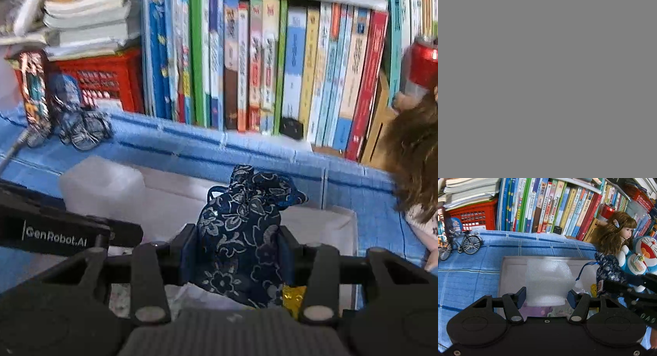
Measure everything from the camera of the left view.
pixel (409, 107)-pixel (249, 207) closer to camera = Pixel (249, 207).
greater camera distance (pixel (322, 12), the dark blue floral drawstring pouch at pixel (243, 229)) = Pixel (322, 12).
distance to pixel (50, 151) minus distance to pixel (255, 258) = 0.312 m.
less depth (pixel (351, 350) vs pixel (124, 237)) = Pixel (351, 350).
range the dark blue floral drawstring pouch at pixel (243, 229) to pixel (50, 151) = 0.434 m.
